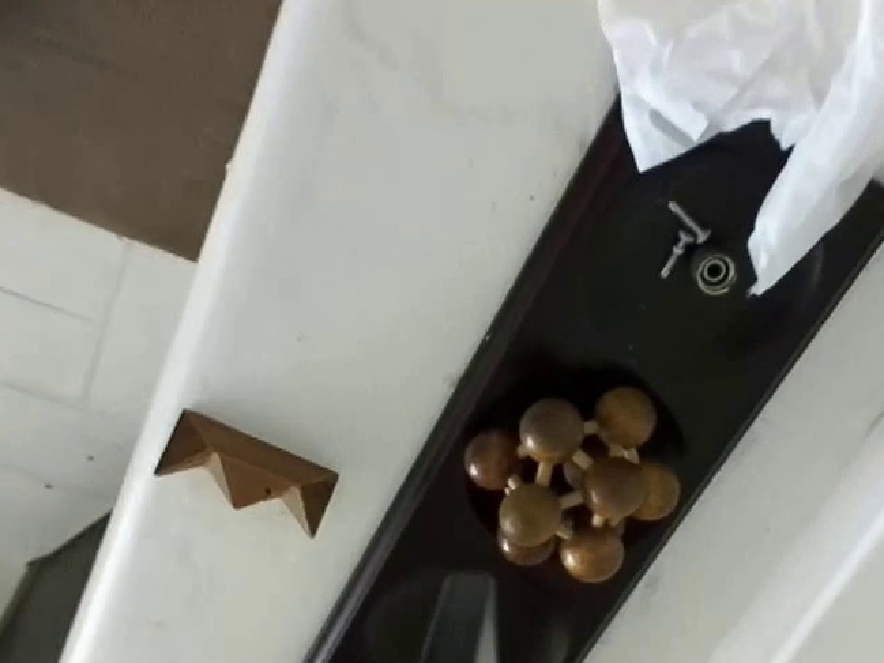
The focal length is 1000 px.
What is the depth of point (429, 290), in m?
0.37
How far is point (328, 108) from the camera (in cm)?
33.0
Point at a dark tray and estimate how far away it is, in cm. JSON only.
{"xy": [601, 326], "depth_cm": 37.4}
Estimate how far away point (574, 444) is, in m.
0.36
